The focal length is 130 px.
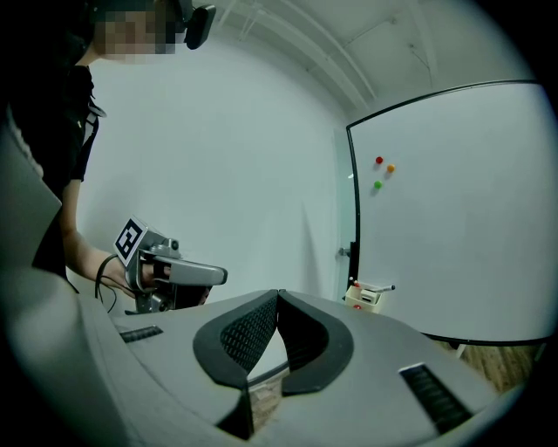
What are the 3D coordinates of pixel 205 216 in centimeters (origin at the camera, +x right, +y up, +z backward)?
(-35.0, 2.7, -57.7)

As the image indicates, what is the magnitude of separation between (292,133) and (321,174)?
42.8 cm

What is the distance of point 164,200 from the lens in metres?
0.471

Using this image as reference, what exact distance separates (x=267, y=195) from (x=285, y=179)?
0.196m

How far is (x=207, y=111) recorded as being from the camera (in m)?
0.574

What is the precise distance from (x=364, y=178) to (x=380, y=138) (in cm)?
19.1

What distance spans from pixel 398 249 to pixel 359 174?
0.339 m

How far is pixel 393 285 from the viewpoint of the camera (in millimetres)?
353

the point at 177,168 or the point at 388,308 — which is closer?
the point at 388,308

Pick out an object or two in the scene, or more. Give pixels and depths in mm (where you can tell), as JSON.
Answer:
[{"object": "orange magnet", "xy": [390, 168], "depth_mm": 391}, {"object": "green magnet", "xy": [377, 184], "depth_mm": 432}, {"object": "whiteboard", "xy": [453, 219]}]

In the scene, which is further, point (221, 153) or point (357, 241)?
point (221, 153)

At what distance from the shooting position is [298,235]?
0.908 meters

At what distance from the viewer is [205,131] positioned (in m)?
0.574

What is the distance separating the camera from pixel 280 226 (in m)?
0.822

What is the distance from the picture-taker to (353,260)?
0.490 metres

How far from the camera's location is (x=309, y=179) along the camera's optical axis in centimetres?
101.3

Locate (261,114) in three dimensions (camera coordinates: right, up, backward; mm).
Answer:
(-127, 761, -782)

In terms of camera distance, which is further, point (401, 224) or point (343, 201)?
point (343, 201)
